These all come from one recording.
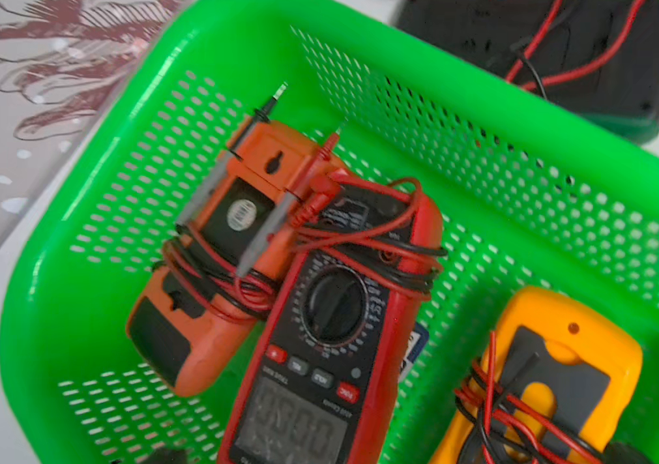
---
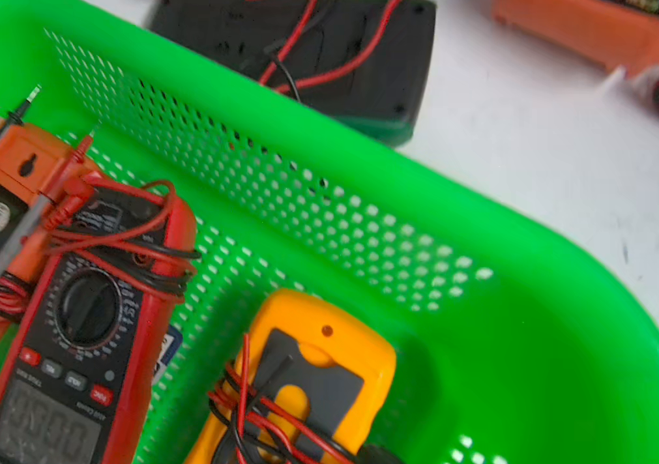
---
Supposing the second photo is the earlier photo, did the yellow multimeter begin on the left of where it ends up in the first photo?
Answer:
Yes
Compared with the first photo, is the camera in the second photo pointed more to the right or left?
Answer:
Right
